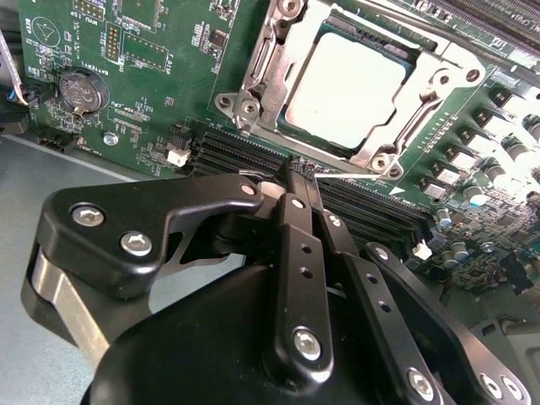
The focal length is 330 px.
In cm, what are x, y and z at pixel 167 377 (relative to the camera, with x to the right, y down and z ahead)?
(-1.6, 2.8, 5.3)

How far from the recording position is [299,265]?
85mm

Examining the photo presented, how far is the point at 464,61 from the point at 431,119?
0.028 metres

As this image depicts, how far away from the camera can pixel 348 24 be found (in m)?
0.130

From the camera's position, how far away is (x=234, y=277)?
0.269 feet

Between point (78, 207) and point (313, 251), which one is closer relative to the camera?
point (78, 207)

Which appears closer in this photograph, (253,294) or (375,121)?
(253,294)

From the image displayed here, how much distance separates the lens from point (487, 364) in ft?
0.279

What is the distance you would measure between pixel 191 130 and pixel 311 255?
9.9 cm

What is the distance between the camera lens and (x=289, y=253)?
8.8 cm

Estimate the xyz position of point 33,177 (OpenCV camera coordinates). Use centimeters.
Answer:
(-12.1, -1.2, 16.9)

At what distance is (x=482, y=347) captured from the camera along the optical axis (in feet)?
0.298

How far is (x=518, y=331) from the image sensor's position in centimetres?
17.9

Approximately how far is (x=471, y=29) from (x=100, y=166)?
19.1 cm

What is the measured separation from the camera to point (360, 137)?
6.12 inches

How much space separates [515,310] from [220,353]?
220 mm

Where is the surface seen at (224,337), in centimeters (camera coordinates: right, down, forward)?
(-0.9, 2.7, 6.5)

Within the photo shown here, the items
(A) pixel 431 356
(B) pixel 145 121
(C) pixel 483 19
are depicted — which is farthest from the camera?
(B) pixel 145 121

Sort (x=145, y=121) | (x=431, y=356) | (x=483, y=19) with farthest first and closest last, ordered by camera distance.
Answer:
(x=145, y=121)
(x=483, y=19)
(x=431, y=356)

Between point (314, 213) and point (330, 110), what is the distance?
50 mm

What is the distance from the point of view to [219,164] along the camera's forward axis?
180 mm

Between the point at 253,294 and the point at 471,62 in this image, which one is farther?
the point at 471,62

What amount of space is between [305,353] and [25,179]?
171 millimetres
